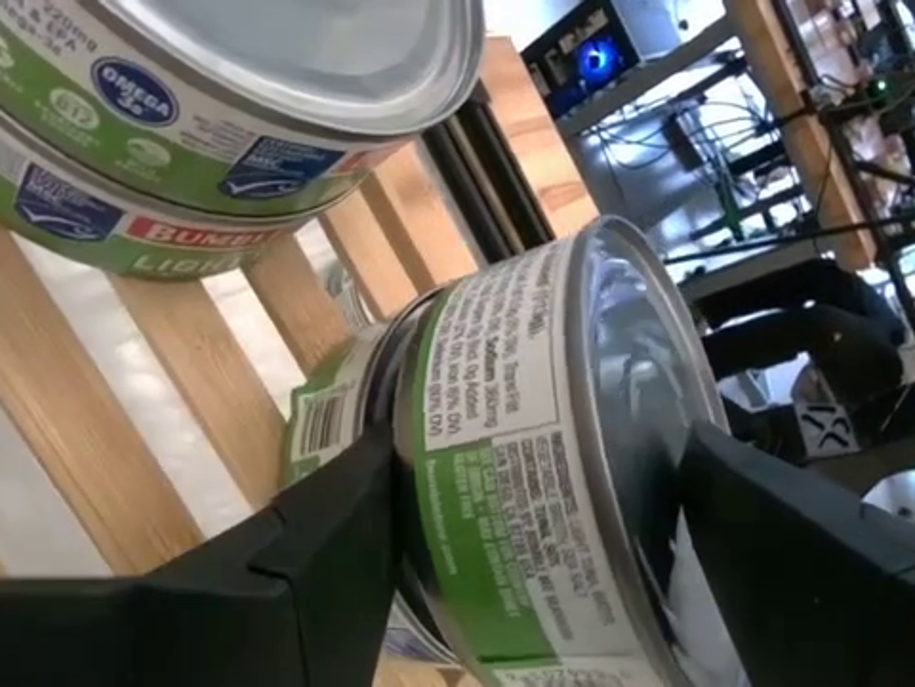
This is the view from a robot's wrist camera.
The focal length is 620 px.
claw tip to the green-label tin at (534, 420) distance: 1.1 inches
